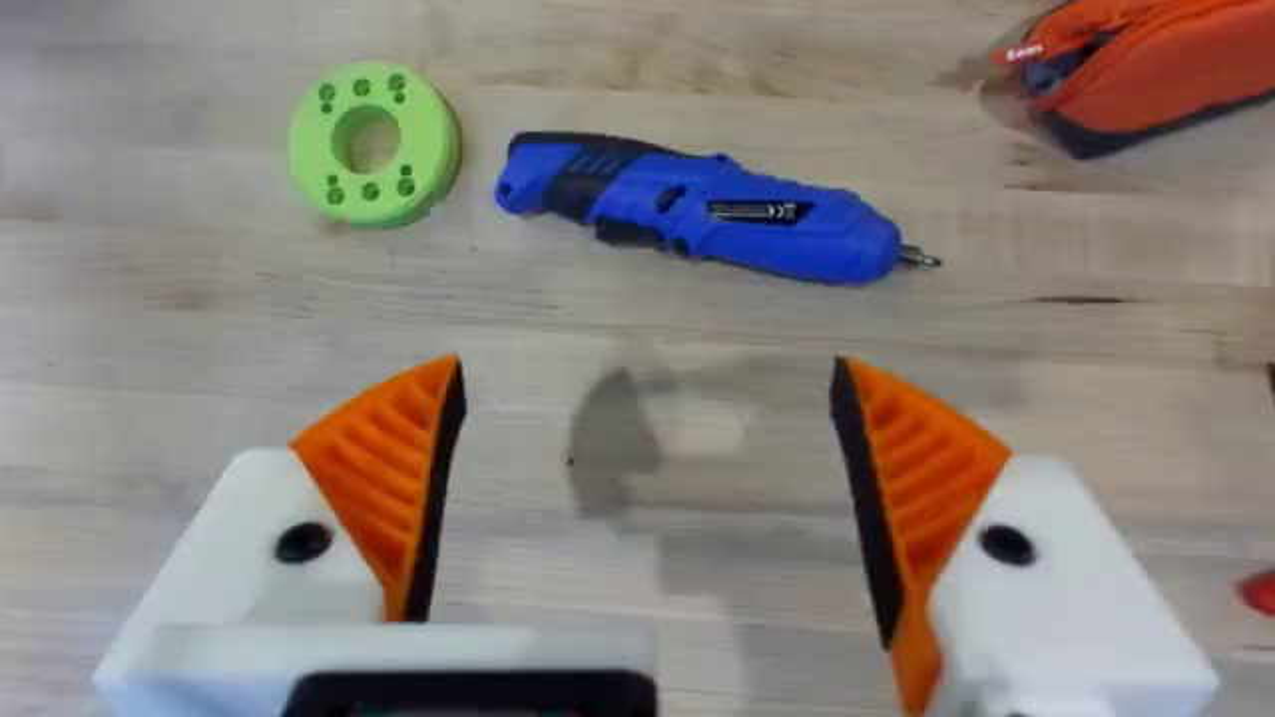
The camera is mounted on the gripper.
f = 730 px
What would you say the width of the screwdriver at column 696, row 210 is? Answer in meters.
Approximately 0.051 meters.
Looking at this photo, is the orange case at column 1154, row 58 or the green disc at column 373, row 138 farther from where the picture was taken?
The green disc sits farther back.
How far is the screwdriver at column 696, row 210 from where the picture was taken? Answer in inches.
Roughly 13.8 inches.
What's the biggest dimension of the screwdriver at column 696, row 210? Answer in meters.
About 0.204 meters, I think.
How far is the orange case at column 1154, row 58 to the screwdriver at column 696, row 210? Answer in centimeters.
Estimated: 20.9 centimeters.
